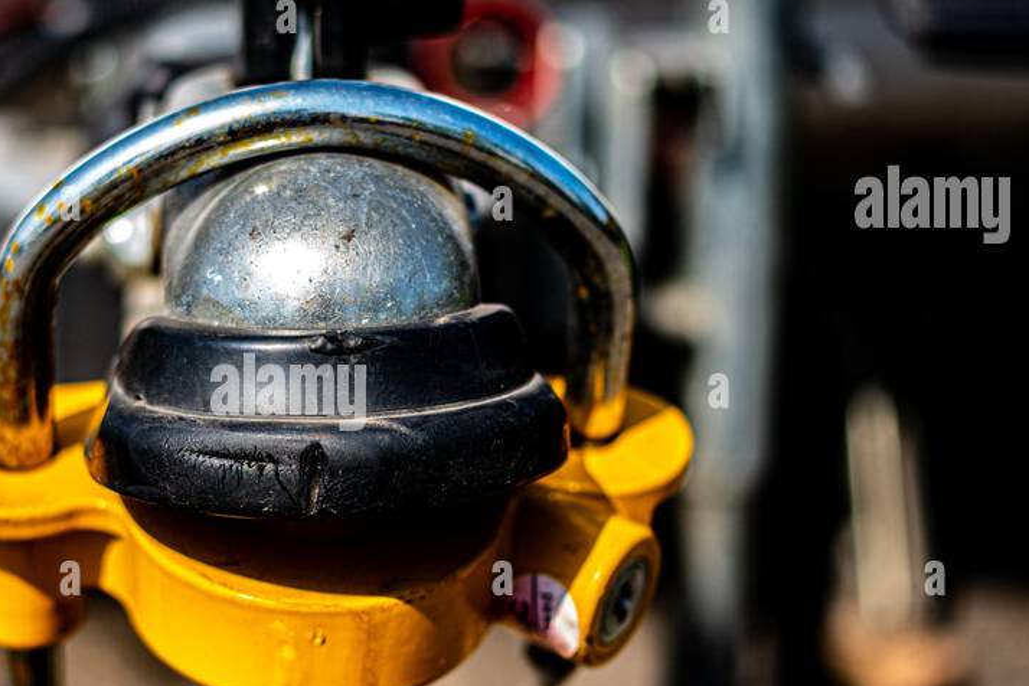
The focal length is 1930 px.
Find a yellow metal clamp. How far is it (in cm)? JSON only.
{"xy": [304, 569], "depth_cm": 38.4}
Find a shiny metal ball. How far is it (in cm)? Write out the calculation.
Location: (323, 245)
Edges: (165, 254), (469, 242)
Size in the image = √((469 − 165)² + (254 − 242)²) = 304 px
Real size ≈ 5.8 cm
Distance = focal length × real size / size in the image = 1930 × 5.8 / 304 = 36.8 cm
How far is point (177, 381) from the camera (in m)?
0.365
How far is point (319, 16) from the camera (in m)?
0.410
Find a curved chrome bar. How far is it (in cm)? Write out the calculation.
Location: (304, 131)
Edges: (0, 250), (607, 205)
Size in the image = √((607 − 0)² + (250 − 205)²) = 609 px
Real size ≈ 11.8 cm
Distance = focal length × real size / size in the image = 1930 × 11.8 / 609 = 37.4 cm
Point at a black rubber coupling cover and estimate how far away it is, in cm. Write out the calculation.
Location: (326, 417)
Edges: (101, 424), (567, 412)
Size in the image = √((567 − 101)² + (424 − 412)²) = 466 px
Real size ≈ 8.6 cm
Distance = focal length × real size / size in the image = 1930 × 8.6 / 466 = 35.6 cm
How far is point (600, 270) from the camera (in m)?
0.401
